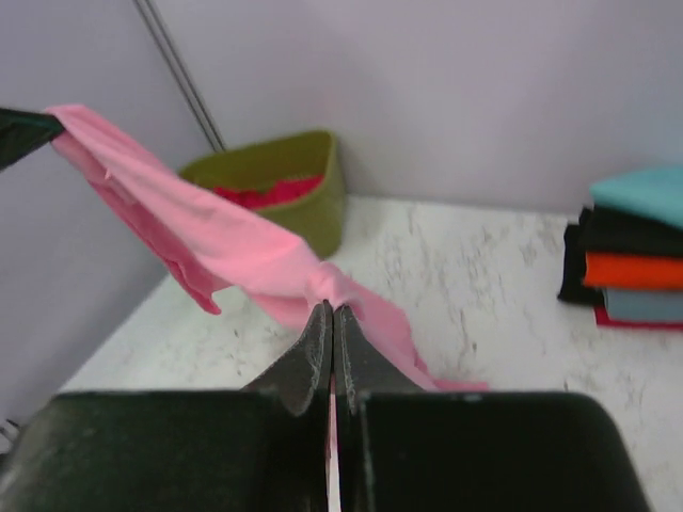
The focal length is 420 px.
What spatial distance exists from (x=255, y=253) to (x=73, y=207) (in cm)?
66.0

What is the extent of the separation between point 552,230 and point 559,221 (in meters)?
0.029

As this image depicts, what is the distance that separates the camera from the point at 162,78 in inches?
36.57

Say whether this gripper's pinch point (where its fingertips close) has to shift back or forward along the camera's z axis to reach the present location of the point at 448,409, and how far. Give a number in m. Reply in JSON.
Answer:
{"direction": "back", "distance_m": 0.116}

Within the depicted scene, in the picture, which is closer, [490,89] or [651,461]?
[651,461]

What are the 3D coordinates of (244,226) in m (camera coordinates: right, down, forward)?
(-0.078, -0.025, 0.343)

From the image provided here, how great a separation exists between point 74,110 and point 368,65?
1.656 feet

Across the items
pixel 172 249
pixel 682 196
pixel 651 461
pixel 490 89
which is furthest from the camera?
pixel 490 89

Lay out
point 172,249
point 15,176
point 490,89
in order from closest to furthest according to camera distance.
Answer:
1. point 172,249
2. point 490,89
3. point 15,176

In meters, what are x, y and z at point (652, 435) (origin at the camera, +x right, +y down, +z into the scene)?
(0.360, 0.206, 0.475)

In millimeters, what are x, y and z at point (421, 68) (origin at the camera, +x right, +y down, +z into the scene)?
(136, -316, 695)

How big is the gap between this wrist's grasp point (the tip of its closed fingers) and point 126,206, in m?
0.331

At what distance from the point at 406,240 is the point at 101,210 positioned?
63.0cm

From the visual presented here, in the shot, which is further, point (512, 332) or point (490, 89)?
point (490, 89)

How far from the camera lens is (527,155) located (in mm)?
717

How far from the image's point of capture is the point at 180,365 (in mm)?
752

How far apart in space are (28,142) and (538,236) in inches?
28.81

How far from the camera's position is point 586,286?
1.957 ft

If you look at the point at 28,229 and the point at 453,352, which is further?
the point at 28,229

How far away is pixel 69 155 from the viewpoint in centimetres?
38.2

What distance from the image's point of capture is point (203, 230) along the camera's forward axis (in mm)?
366

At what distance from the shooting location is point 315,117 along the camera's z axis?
877 millimetres

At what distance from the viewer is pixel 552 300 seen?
2.089ft

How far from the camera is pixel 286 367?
0.294 ft

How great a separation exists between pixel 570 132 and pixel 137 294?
0.925m

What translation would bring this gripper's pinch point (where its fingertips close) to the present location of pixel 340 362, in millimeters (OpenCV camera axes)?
(2, 3, -54)

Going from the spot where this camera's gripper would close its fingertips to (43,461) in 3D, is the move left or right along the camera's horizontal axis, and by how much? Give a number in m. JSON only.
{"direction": "left", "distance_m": 0.020}
